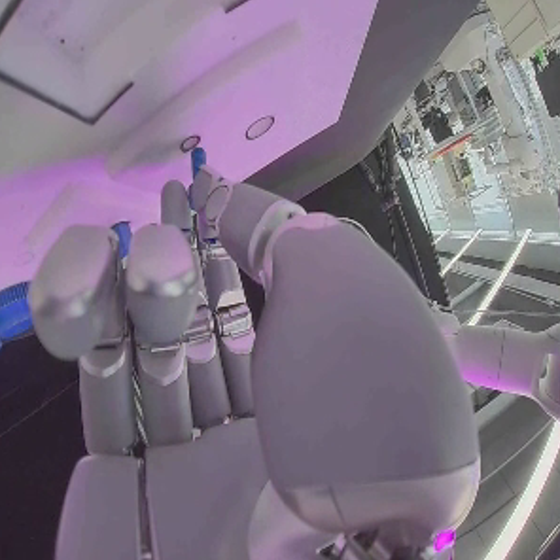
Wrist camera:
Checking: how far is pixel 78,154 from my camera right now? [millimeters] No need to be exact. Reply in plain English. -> In this image, the depth of pixel 78,154 is roughly 85 millimetres.
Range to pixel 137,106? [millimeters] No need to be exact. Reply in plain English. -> The photo places pixel 137,106 at a depth of 84 millimetres.
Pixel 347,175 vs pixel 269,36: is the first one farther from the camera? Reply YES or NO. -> YES
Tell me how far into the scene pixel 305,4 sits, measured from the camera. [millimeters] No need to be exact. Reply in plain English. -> Pixel 305,4 lies at roughly 83 millimetres from the camera.
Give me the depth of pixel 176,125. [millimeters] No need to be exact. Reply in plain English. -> The distance between the camera and pixel 176,125 comes out to 110 millimetres.
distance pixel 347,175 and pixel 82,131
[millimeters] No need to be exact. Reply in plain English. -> Measured in 3D, the distance from pixel 347,175 to pixel 82,131 is 684 millimetres.
